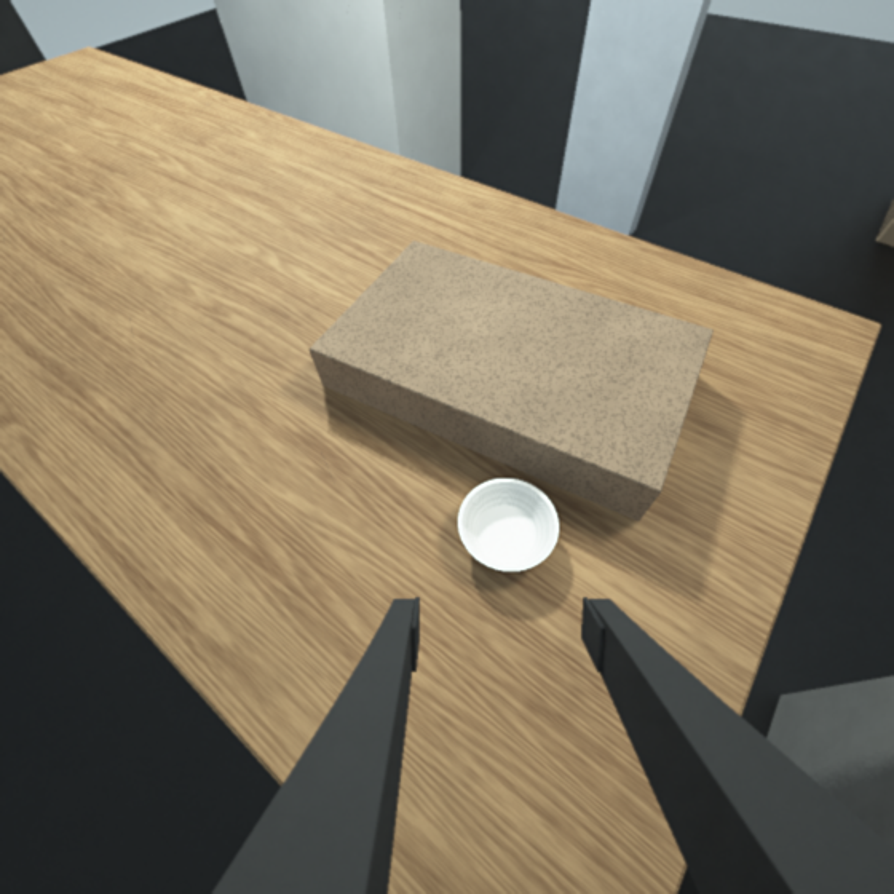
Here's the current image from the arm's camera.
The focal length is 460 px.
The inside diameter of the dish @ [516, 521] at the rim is 56 millimetres.
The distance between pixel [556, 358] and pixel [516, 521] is 117 millimetres.
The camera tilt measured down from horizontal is 57 deg.
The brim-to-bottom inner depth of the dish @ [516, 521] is 15 millimetres.
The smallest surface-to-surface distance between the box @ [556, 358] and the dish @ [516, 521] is 16 millimetres.
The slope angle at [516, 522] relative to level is 0 deg.
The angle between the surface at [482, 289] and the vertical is 90 deg.
